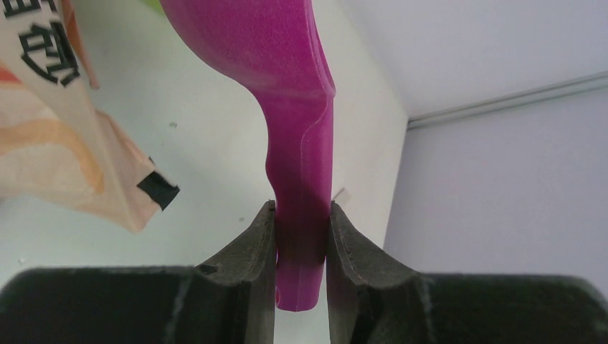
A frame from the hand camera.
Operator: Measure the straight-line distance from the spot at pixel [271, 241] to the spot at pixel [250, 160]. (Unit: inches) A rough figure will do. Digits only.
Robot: 13
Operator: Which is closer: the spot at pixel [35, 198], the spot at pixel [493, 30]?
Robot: spot at pixel [35, 198]
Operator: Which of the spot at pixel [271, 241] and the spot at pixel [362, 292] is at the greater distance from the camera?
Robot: spot at pixel [271, 241]
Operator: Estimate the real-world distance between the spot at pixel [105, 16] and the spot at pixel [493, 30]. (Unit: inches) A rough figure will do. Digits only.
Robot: 26
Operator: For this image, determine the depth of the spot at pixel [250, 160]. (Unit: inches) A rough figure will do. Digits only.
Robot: 16
